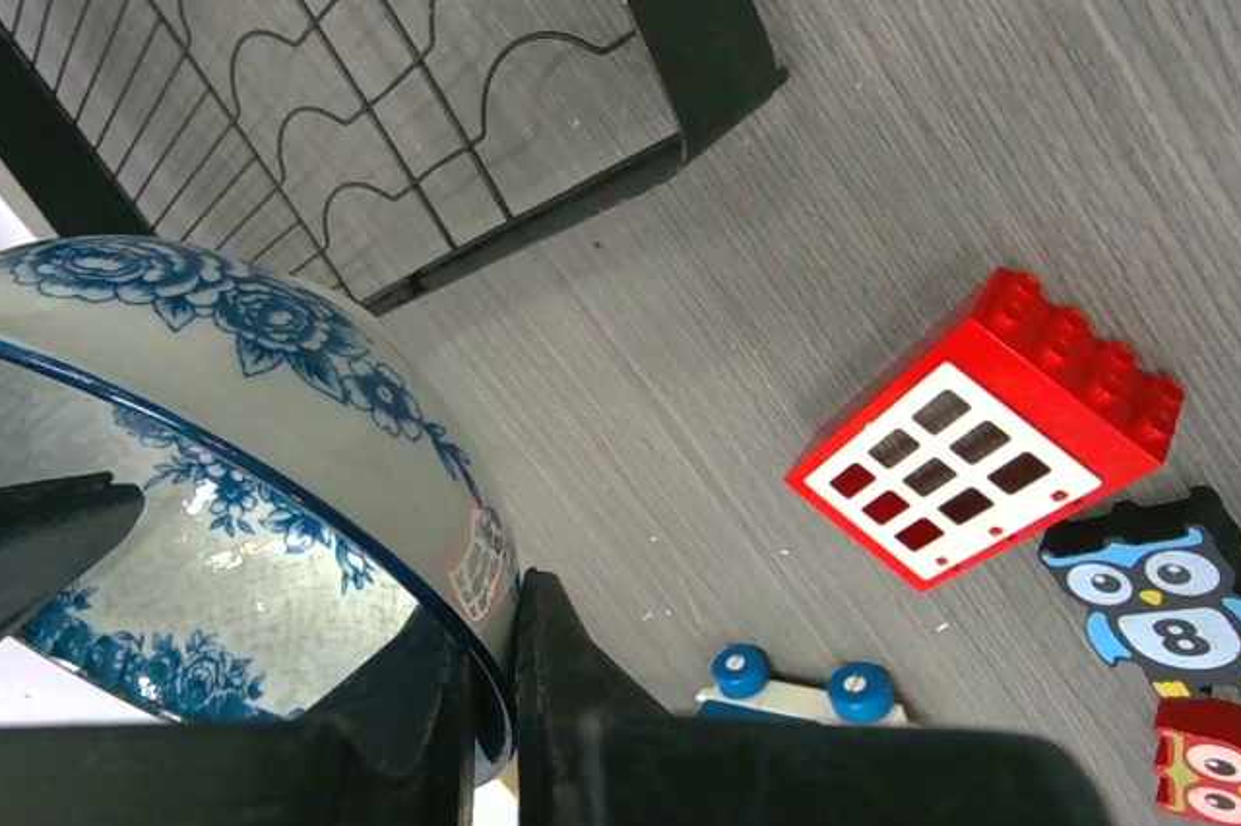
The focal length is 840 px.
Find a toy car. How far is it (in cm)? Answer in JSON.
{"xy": [863, 679], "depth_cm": 37.9}
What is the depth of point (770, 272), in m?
0.294
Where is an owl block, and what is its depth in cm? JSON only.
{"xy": [1199, 611], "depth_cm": 25.3}
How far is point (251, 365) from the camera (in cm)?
9.8
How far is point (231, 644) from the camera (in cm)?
18.1
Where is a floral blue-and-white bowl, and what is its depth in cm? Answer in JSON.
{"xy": [127, 357], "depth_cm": 9.2}
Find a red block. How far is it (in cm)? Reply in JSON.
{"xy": [1011, 425], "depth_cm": 23.8}
